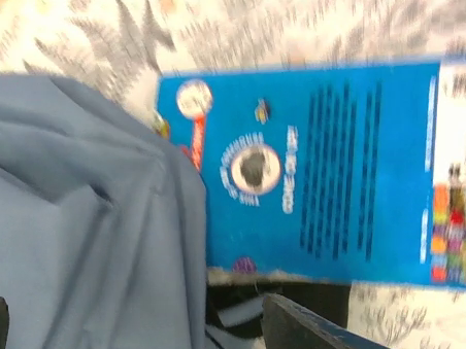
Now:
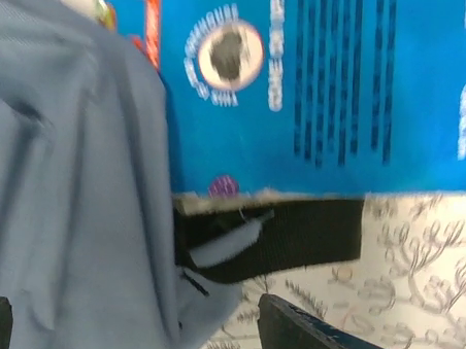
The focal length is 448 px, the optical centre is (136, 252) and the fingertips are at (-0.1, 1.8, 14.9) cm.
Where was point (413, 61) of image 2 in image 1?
[389, 190]
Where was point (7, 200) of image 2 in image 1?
[82, 259]
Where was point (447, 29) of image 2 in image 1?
[413, 170]
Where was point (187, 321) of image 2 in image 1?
out of view
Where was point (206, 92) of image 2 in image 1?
[235, 193]
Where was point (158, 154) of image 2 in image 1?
[198, 237]
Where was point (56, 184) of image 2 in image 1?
[121, 252]
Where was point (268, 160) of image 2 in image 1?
[280, 249]
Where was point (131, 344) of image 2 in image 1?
out of view
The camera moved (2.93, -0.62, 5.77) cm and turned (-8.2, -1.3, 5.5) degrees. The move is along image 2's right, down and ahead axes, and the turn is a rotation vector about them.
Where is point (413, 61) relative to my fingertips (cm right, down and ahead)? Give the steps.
Same point in image 1: (389, 190)
Lens distortion: small
Corrected for the turn = (389, 190) rotated by (8.2, 1.3, -5.5) degrees = (401, 96)
Shift in y = 96 - 61 = 35 px
Pixels from centre = 96 - 252 = -156 px
Depth = (focal length · move down - pixels from centre · move ahead) / shift = (448 · (-0.62) - (-156) · 5.77) / 35 = (-277.76 - (-900.12)) / 35 = 622.36 / 35 = 17.8 cm
Right of the camera ≈ 11.2 cm
Down from the camera ≈ -7.7 cm
From the fingertips = (right, down, depth) - fingertips = (11.2, -7.7, 17.8) - (-0.1, 1.8, 14.9) = (11.3, -9.5, 2.9) cm
If I closed now, would that point be between the fingertips? no
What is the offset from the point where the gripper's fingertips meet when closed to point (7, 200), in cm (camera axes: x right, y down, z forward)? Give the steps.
Same point in image 1: (82, 259)
Lens distortion: small
Corrected for the turn = (82, 259) rotated by (8.2, 1.3, -5.5) degrees = (90, 199)
Shift in x = 90 - 7 = 83 px
Pixels from centre = 90 - 136 = -46 px
Depth = (focal length · move right - pixels from centre · move ahead) / shift = (448 · 2.93 - (-46) · 5.77) / 83 = (1312.64 - (-265.42)) / 83 = 1578.06 / 83 = 19.0 cm
Right of the camera = (x - centre x) · depth / focal length = (7 - 136) · 19.0 / 448 = -5.5 cm
Down from the camera = (y - centre y) · depth / focal length = (200 - 252) · 19.0 / 448 = -2.2 cm
From the fingertips = (right, down, depth) - fingertips = (-5.5, -2.2, 19.0) - (-0.1, 1.8, 14.9) = (-5.4, -4.0, 4.1) cm
If I closed now, would that point be between the fingertips? no
